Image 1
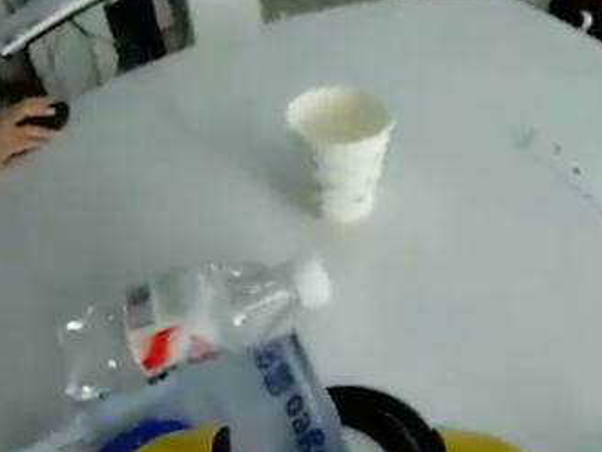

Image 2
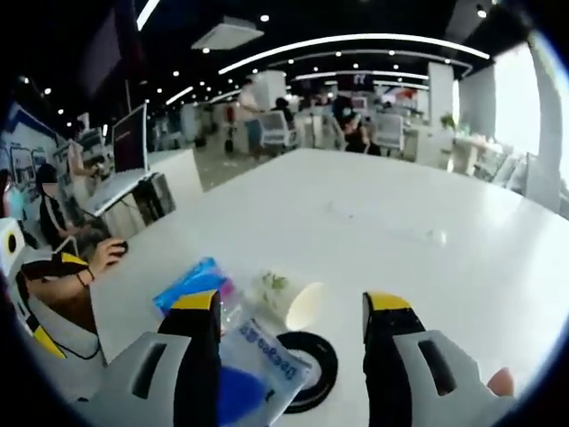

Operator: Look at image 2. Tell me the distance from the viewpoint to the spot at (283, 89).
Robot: 320.4cm
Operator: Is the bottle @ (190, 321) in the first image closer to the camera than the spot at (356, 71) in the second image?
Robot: Yes
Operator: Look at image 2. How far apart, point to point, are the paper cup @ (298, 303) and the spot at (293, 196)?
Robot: 38.9cm
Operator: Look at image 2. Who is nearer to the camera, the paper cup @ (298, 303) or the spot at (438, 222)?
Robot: The paper cup @ (298, 303)
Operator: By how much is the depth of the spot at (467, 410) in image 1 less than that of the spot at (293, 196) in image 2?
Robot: 36.9cm
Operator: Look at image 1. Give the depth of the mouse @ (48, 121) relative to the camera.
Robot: 41.4cm
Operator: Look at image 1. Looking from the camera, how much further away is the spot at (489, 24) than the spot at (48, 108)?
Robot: 18.1cm
